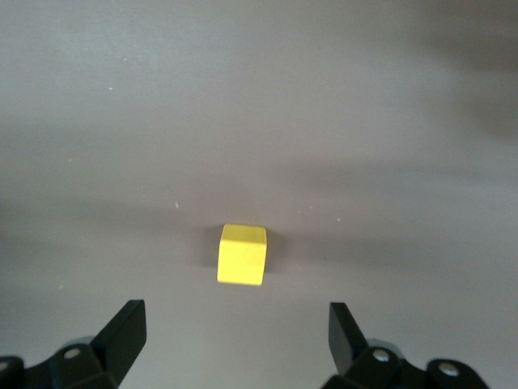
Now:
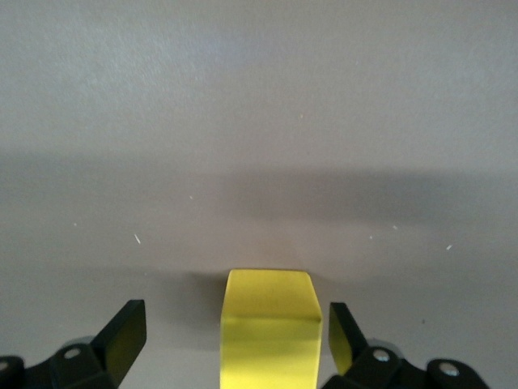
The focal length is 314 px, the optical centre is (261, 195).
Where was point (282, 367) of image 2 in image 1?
[247, 268]
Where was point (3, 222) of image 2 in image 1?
[105, 192]
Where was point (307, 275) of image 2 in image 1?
[264, 229]
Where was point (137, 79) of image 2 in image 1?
[183, 124]
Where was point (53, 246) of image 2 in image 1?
[131, 207]
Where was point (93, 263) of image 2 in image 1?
[151, 217]
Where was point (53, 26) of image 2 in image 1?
[142, 95]
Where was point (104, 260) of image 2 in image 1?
[157, 216]
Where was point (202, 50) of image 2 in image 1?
[217, 112]
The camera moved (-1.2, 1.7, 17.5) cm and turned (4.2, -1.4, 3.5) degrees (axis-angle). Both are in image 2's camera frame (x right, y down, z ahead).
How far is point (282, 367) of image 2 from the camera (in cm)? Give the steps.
In image 1: (247, 268)
Lens distortion: small
Corrected for the turn = (247, 268) rotated by (-4.2, 1.4, -3.5) degrees = (260, 293)
Disparity in y = 293 - 367 = -74 px
Pixels from centre = 293 - 195 = 98 px
Depth = (focal length × move down - pixels from centre × move ahead) / disparity = (314 × 1.7 - 98 × 17.5) / (-74) = (533.8 - 1715) / (-74) = -1181.2 / (-74) = 16.0 cm
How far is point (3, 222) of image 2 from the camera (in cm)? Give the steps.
In image 1: (105, 192)
Lens distortion: small
Corrected for the turn = (105, 192) rotated by (-4.2, 1.4, -3.5) degrees = (115, 224)
Disparity in x = 115 - 3 = 112 px
Pixels from centre = 115 - 261 = -146 px
Depth = (focal length × move right - pixels from centre × move ahead) / disparity = (314 × (-1.2) - (-146) × 17.5) / 112 = (-376.8 - (-2555)) / 112 = 2178.2 / 112 = 19.4 cm
